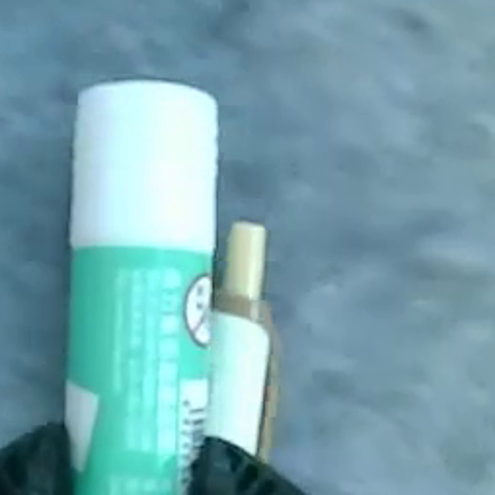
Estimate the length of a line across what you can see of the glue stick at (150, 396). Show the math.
Physical size ≈ 1.9 cm
Edge pixels: (68, 394), (208, 399)
Size in pixels = sqrt((208 - 68)^2 + (399 - 394)^2) = 140 px
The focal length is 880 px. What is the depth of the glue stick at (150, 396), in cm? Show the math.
Distance from the camera = focal length * physical size / size in pixels = 880 * 1.9 / 140 = 11.9 cm
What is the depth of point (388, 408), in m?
0.140
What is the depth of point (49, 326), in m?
0.137
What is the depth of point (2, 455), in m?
0.116
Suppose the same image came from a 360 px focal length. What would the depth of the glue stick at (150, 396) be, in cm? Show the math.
Distance from the camera = focal length * physical size / size in pixels = 360 * 1.9 / 140 = 4.9 cm
